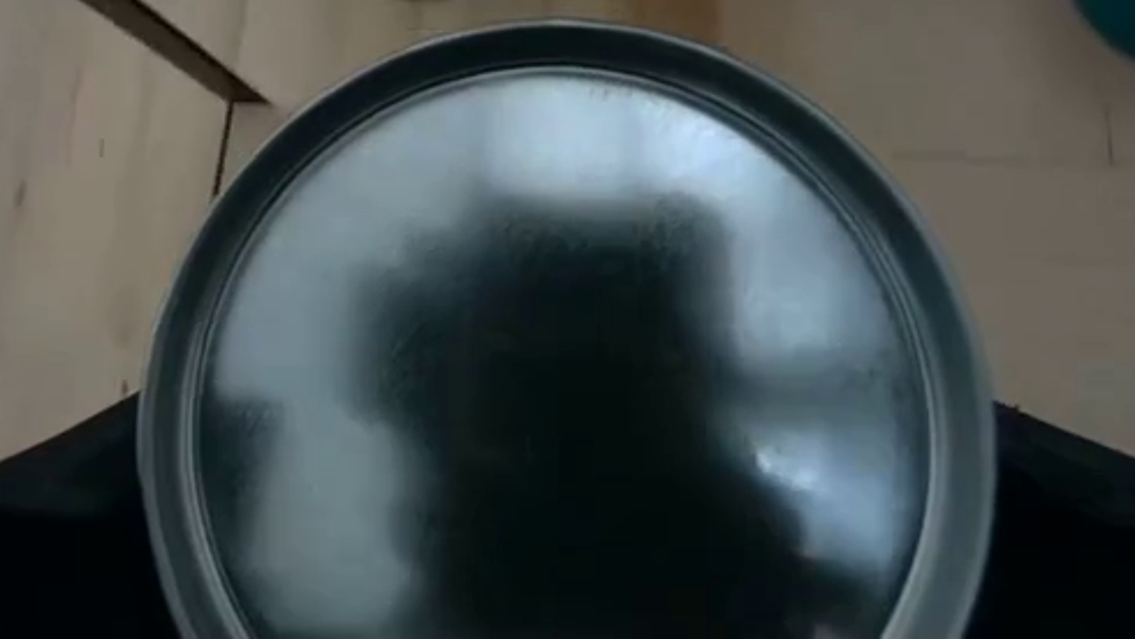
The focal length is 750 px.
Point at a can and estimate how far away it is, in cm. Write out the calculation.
Location: (566, 339)
Endpoints: (156, 331), (967, 331)
Apparent size = 967 − 156 = 811 px
True size ≈ 6.4 cm
Depth = focal length × true size / apparent size = 750 × 6.4 / 811 = 5.9 cm
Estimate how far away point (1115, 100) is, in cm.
17.8
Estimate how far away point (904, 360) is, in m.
0.059
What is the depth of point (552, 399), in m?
0.061
